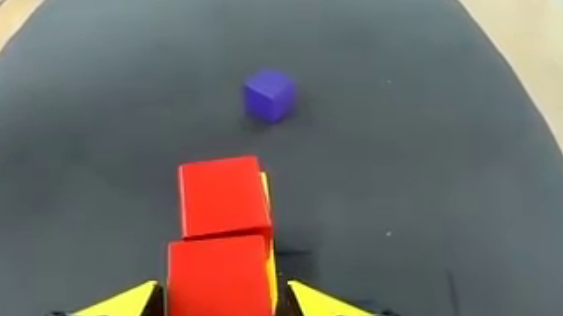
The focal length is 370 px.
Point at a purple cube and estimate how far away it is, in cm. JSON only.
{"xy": [269, 90], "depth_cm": 30.0}
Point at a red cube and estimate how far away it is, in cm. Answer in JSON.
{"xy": [221, 190], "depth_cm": 12.8}
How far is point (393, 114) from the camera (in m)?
0.31
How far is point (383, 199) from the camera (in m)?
0.26
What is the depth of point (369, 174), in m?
0.27
